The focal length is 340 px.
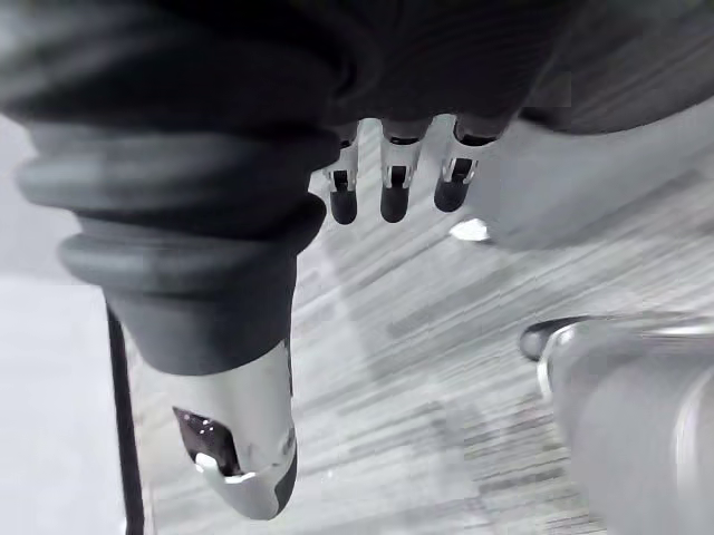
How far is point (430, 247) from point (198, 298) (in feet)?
2.146

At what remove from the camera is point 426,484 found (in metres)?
0.596

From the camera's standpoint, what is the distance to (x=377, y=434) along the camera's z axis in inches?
26.08

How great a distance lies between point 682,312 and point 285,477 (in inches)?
24.16

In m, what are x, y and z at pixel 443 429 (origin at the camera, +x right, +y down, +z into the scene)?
(0.168, 0.267, 0.598)

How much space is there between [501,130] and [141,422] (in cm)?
139.6

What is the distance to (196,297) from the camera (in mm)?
55

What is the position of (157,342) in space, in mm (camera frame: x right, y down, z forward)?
(-35, 11, 61)

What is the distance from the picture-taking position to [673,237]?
48.3 centimetres

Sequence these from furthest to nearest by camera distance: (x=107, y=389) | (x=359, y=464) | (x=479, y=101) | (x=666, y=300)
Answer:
1. (x=107, y=389)
2. (x=359, y=464)
3. (x=666, y=300)
4. (x=479, y=101)

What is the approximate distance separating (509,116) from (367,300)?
0.647m

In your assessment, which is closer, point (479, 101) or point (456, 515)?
point (479, 101)

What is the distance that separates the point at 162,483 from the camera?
1017 mm

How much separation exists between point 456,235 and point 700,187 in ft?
1.146

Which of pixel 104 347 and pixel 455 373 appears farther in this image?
pixel 104 347

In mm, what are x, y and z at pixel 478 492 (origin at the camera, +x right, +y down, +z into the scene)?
(212, 349, 551)

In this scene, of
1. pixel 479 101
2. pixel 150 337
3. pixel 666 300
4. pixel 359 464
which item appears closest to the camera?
pixel 150 337

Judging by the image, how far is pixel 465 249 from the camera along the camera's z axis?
0.640m

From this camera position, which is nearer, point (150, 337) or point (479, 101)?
point (150, 337)

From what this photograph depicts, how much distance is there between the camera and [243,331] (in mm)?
62

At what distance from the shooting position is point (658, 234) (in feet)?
1.619

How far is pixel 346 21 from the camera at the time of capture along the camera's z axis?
0.048 m

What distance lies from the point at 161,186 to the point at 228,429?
4.8 cm
